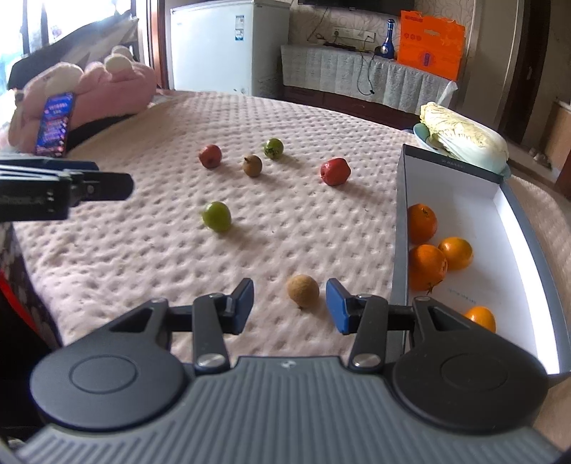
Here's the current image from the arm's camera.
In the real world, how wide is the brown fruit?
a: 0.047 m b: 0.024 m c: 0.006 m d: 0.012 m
b
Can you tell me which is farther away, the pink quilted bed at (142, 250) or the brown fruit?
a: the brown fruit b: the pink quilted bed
b
